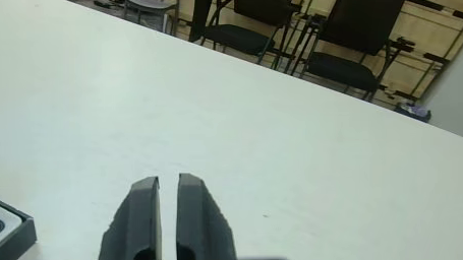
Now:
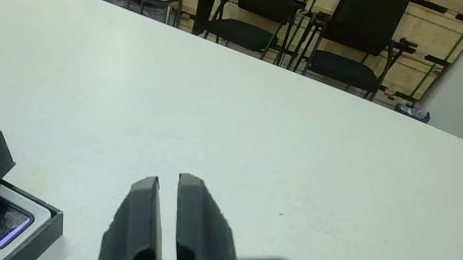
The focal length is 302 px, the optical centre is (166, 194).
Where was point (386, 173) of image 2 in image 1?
[379, 171]
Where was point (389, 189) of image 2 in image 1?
[381, 187]
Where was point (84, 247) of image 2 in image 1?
[59, 254]
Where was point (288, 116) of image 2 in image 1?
[279, 117]
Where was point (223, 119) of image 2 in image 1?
[211, 121]
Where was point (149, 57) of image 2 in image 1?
[138, 63]
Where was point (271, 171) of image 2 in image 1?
[258, 172]
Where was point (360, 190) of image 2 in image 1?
[351, 189]
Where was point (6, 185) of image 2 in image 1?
out of view
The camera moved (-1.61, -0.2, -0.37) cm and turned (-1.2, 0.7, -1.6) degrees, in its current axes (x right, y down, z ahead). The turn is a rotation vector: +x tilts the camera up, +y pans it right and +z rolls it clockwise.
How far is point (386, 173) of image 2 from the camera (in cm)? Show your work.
Same point in image 1: (379, 171)
Lens distortion: small
Corrected for the turn = (379, 171) rotated by (1.2, -0.7, 1.6) degrees = (374, 171)
Parallax in x = 374 − 386 = -12 px
Pixels from centre = 374 − 166 = 208 px
Depth = (focal length × move right − pixels from centre × move ahead) / parallax = (302 × (-1.61) − 208 × (-0.37)) / (-12) = (-486.22 − (-76.96)) / (-12) = -409.26 / (-12) = 34.1 cm
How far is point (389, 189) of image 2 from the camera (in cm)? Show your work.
Same point in image 1: (381, 187)
Lens distortion: small
Corrected for the turn = (381, 187) rotated by (1.2, -0.7, 1.6) degrees = (376, 187)
Parallax in x = 376 − 389 = -13 px
Pixels from centre = 376 − 166 = 210 px
Depth = (focal length × move right − pixels from centre × move ahead) / parallax = (302 × (-1.61) − 210 × (-0.37)) / (-13) = (-486.22 − (-77.7)) / (-13) = -408.52 / (-13) = 31.4 cm
